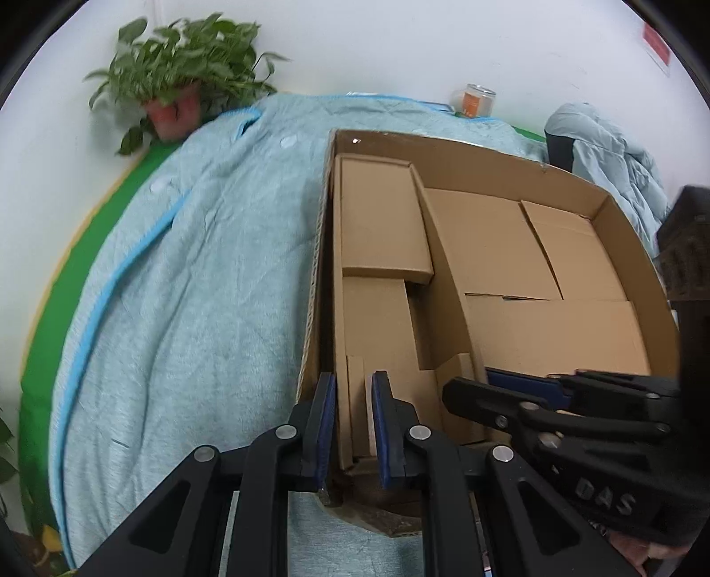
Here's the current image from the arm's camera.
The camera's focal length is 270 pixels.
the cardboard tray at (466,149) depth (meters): 0.29
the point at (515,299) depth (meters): 0.25
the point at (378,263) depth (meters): 0.20
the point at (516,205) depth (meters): 0.34
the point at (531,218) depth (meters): 0.32
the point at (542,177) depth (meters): 0.31
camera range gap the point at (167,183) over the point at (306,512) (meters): 0.14
